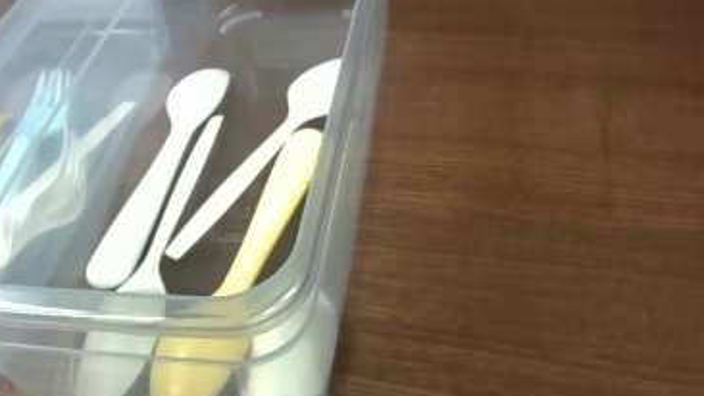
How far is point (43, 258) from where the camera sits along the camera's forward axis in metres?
0.28

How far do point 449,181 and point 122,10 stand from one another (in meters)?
0.19

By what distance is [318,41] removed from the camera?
0.40 metres

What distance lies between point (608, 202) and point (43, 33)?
0.26m

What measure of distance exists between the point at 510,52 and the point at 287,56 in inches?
5.23

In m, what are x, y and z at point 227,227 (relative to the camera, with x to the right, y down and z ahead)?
(-0.057, 0.014, 0.287)

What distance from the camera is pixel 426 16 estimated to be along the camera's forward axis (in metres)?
0.41

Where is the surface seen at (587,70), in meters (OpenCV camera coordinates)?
(0.132, -0.071, 0.358)

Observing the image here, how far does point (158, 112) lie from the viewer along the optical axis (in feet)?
1.16

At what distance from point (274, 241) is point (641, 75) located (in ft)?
0.74

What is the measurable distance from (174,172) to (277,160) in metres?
0.05

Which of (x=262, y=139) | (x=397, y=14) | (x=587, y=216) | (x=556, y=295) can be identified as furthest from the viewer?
(x=397, y=14)

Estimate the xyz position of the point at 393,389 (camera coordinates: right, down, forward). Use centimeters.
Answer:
(1.6, 7.2, 23.1)

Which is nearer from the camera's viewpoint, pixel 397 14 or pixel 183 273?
pixel 183 273

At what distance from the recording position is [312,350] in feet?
0.61

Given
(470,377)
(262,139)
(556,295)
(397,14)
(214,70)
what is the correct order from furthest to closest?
(397,14) > (214,70) > (262,139) > (556,295) > (470,377)

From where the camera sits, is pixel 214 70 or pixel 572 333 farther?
pixel 214 70

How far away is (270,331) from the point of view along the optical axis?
0.488ft

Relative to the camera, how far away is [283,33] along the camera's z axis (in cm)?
40.5

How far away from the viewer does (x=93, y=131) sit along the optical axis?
12.25 inches

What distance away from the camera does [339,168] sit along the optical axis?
0.594 ft

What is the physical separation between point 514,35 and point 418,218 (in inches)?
6.32
